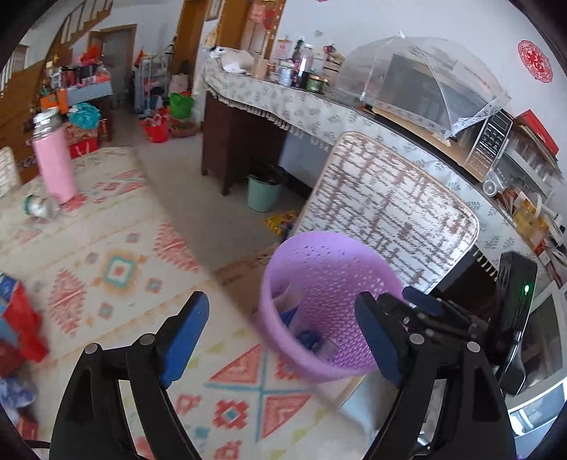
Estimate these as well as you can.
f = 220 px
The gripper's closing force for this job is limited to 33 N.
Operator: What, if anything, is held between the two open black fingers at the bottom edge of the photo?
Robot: Nothing
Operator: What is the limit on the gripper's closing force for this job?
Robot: The closing force is limited to 33 N.
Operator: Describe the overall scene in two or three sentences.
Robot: This is a cluttered indoor room with a patterned cloth-covered table on the left and a long counter with a lace-edged cover along the far wall. Black robotic gripper parts are in the foreground, near a purple plastic basket. Household items fill the counter and shelves, and a staircase and doorways are visible at the back.
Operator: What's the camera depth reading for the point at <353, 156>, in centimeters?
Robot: 48.3
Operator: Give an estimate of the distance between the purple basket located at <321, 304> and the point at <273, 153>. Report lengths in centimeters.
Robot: 145.8
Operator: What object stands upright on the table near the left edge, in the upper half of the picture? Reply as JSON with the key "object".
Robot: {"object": "pink bottle"}
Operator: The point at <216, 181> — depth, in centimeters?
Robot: 169.5
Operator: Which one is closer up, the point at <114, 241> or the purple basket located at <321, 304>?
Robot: point at <114, 241>
